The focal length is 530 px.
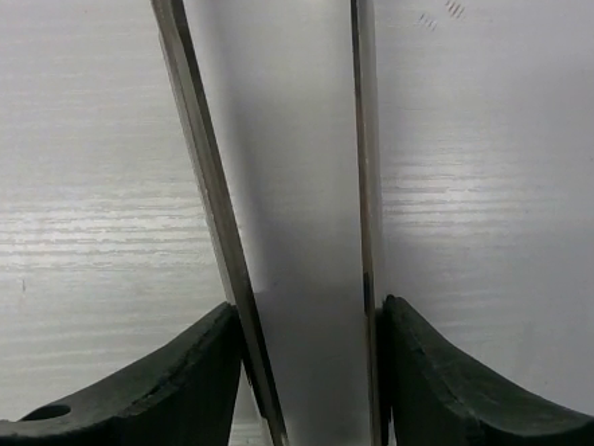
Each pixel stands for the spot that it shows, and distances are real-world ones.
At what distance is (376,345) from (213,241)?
0.176ft

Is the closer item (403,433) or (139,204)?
(403,433)

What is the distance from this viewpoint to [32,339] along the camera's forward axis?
0.155m

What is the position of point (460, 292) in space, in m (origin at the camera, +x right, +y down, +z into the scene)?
(0.045, 0.019, 0.144)

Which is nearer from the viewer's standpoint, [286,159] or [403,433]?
[403,433]

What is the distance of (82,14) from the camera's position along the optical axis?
0.488ft

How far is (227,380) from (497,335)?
0.244 feet

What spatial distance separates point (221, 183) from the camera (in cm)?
14.8

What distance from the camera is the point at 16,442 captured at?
4.5 centimetres

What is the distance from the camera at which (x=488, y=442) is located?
0.052 m

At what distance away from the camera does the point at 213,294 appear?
0.150m

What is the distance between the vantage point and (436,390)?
81 mm

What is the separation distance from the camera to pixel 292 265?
0.146 metres

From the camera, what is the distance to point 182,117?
14.8 centimetres

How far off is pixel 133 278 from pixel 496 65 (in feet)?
0.378

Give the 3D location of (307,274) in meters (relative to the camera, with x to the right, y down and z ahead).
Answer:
(0.003, 0.014, 0.146)

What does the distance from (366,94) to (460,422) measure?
0.325ft

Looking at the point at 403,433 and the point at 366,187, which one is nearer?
the point at 403,433

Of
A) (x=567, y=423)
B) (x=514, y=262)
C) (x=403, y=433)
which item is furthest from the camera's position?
(x=514, y=262)

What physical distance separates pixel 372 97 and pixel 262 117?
3.0 centimetres

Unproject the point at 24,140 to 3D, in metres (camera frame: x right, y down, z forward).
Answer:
(-0.075, -0.023, 0.152)

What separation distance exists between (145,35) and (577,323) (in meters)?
0.142

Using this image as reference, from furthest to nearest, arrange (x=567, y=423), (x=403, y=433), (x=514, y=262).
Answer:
(x=514, y=262) → (x=403, y=433) → (x=567, y=423)
